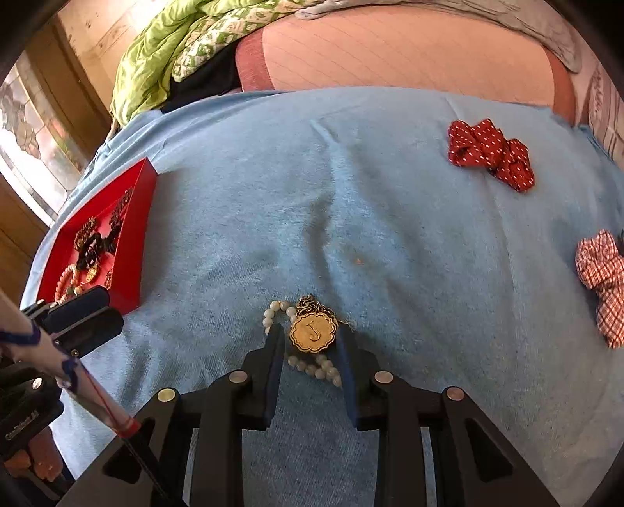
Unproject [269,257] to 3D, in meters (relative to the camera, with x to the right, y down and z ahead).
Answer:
(-0.027, -0.008, 0.164)

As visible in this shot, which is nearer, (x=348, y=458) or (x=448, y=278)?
(x=348, y=458)

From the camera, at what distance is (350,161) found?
7.93 inches

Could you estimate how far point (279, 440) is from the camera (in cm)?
10.0

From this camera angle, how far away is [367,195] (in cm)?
17.5

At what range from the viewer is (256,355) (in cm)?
9.5

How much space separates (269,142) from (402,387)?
0.273 meters

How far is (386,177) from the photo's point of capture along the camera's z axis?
0.598 ft

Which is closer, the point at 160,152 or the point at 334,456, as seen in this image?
the point at 334,456

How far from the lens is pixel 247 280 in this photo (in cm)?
15.8

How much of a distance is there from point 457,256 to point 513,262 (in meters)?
0.047

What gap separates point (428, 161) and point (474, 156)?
1.79 inches

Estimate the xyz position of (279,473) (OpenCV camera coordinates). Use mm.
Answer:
(-15, 105, 89)

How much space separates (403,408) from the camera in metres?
0.062

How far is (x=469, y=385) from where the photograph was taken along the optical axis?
0.094 m

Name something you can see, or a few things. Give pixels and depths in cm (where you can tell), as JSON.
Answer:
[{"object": "pearl bracelet", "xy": [312, 367]}, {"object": "red dotted scrunchie", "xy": [490, 152], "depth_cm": 13.7}]

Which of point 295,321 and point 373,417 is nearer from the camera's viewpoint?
point 373,417

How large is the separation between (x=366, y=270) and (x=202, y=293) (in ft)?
0.375
